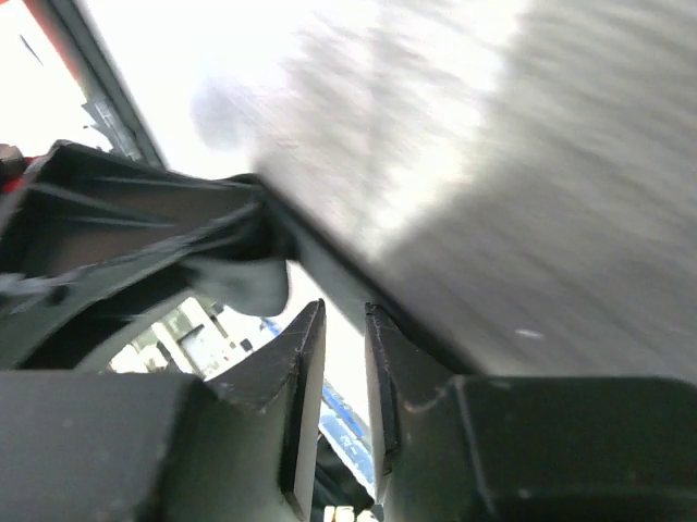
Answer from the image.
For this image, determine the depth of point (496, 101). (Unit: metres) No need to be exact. ~0.06 metres
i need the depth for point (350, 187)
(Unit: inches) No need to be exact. ~5 inches
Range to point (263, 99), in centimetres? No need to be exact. ~13 centimetres
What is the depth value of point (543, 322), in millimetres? ~87 millimetres
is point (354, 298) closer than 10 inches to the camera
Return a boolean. true
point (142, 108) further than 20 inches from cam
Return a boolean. false
